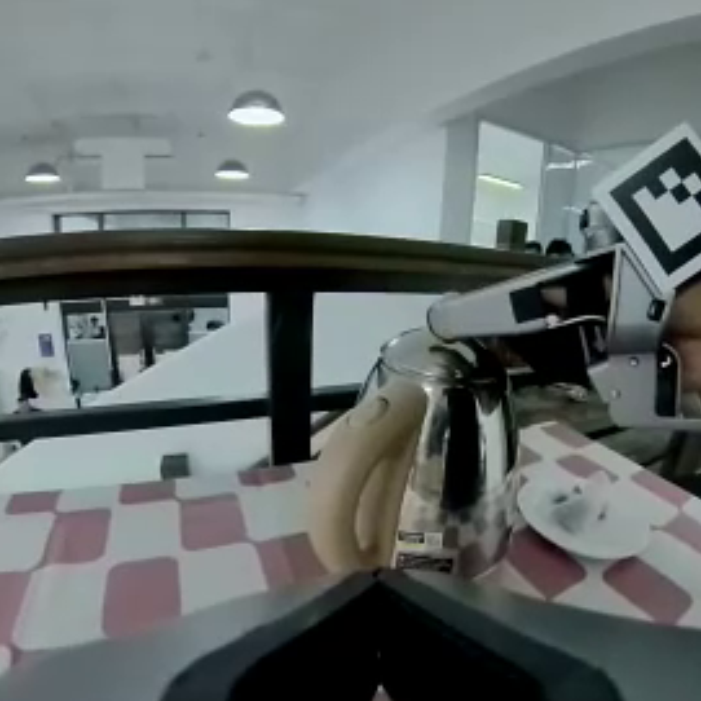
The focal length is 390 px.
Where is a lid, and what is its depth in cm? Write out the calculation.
Location: (420, 355)
Edges: (386, 344), (504, 374)
Size in pixels = √((504 − 386)² + (374 − 344)²) = 122 px
Physical size ≈ 8.7 cm
Distance from the camera = focal length × physical size ÷ size in pixels = 390 × 8.7 ÷ 122 = 27.8 cm
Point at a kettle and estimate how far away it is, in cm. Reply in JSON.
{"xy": [415, 474], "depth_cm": 25.7}
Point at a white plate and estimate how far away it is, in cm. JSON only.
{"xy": [622, 531], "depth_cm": 36.7}
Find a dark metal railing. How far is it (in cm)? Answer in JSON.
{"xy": [327, 267], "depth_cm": 49.9}
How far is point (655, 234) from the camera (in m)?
0.160
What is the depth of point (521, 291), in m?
0.220
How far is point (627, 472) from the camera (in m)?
0.502
